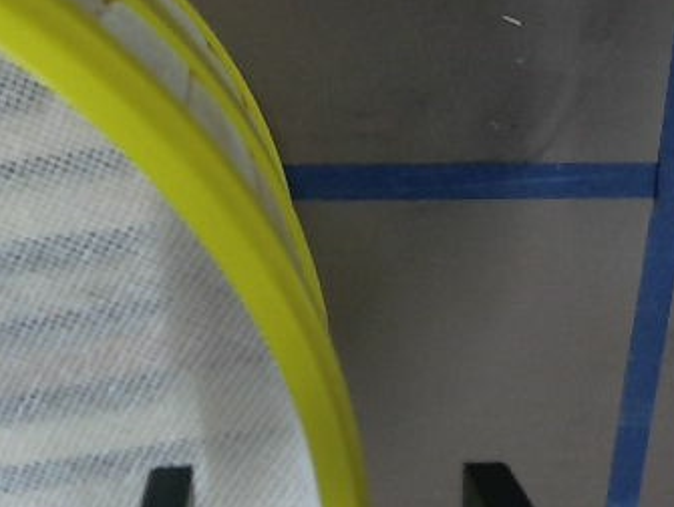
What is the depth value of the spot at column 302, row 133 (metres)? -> Close to 0.237 m.
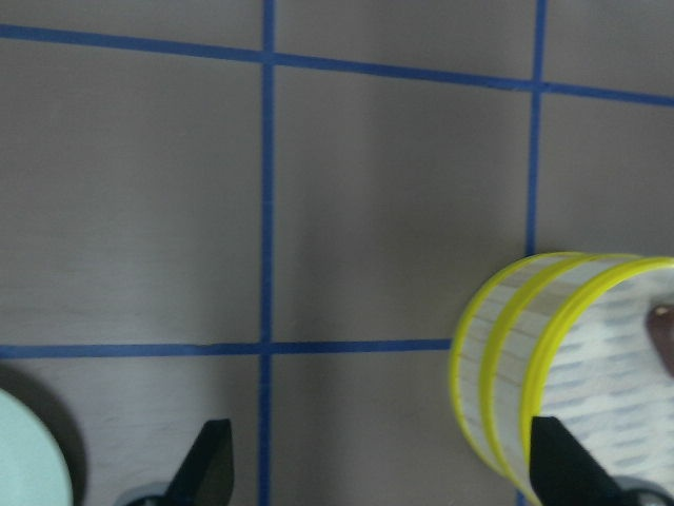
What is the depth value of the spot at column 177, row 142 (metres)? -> Close to 0.388 m.
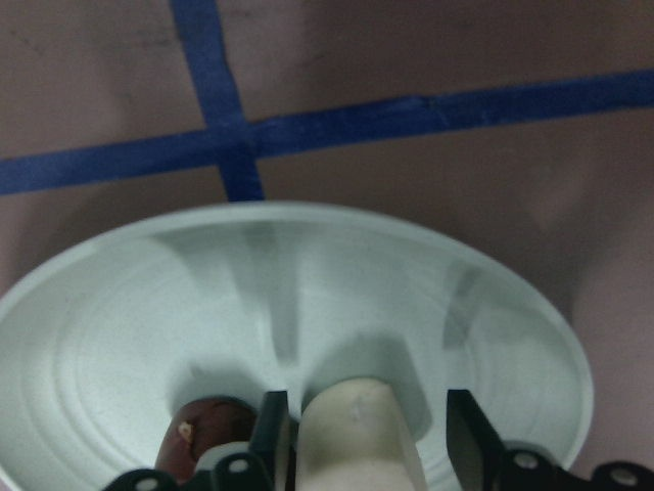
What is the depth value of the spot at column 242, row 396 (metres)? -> Close to 0.175 m.
